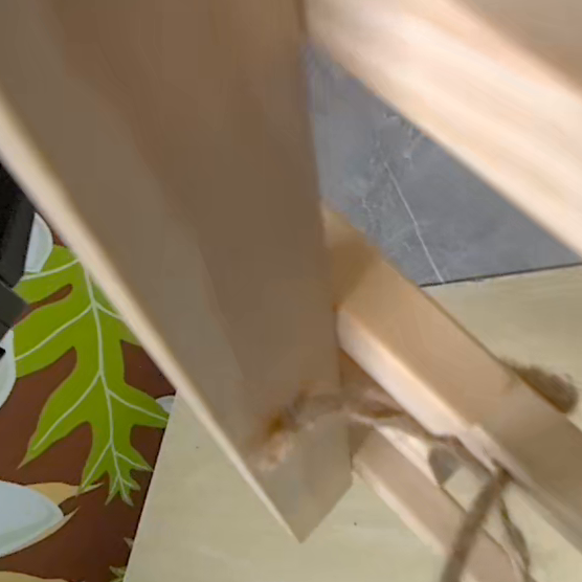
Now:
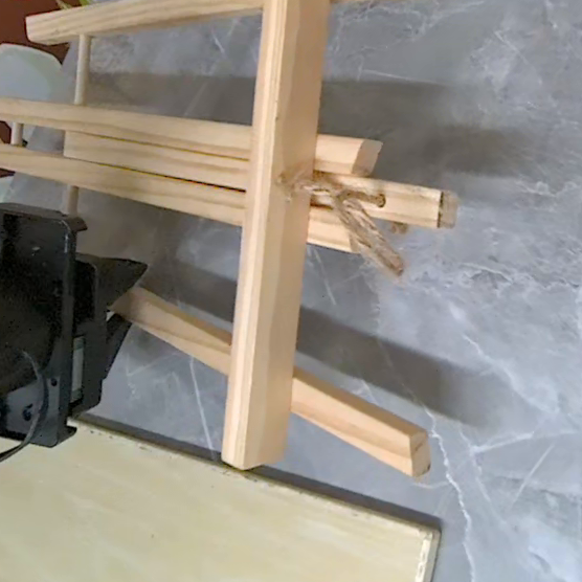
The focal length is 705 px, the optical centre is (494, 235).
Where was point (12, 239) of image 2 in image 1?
moved
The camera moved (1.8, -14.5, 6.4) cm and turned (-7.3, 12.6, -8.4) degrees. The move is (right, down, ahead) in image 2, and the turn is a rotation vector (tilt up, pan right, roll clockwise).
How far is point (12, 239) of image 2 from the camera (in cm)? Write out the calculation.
Same point in image 1: it moved, so can't triangulate
Depth ≈ 31.8 cm
